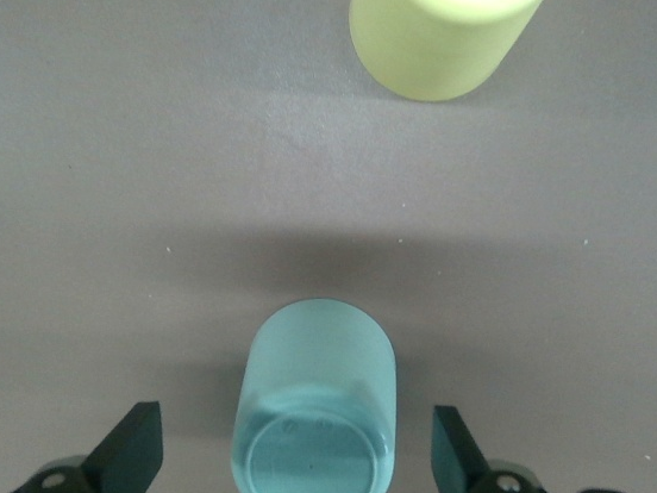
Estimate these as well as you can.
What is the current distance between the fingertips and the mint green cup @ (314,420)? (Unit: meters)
Around 0.017 m.
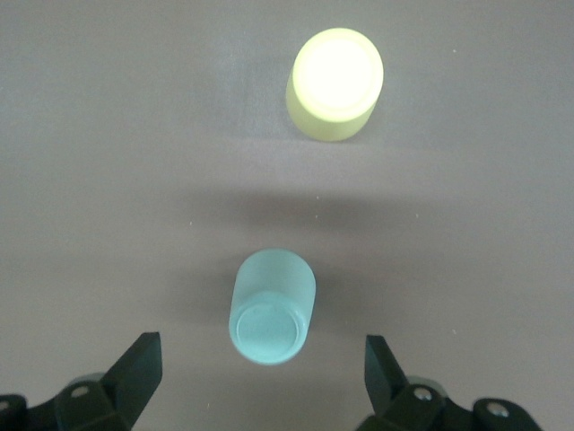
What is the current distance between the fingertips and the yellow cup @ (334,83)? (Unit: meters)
Around 0.155 m.
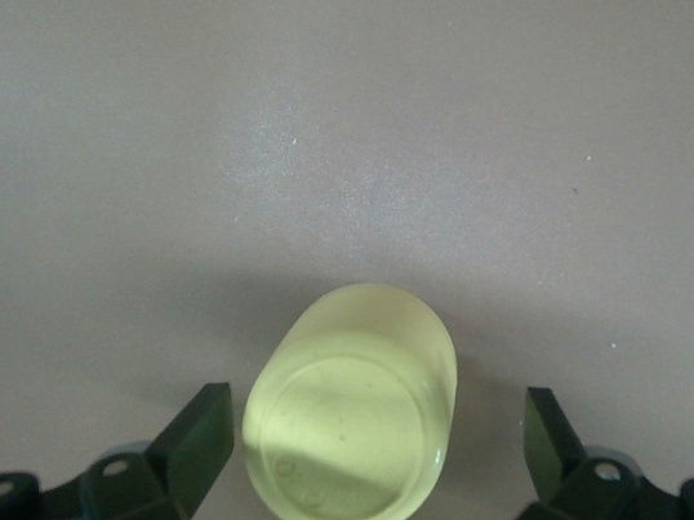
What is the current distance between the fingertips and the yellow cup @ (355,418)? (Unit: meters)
Around 0.034 m.
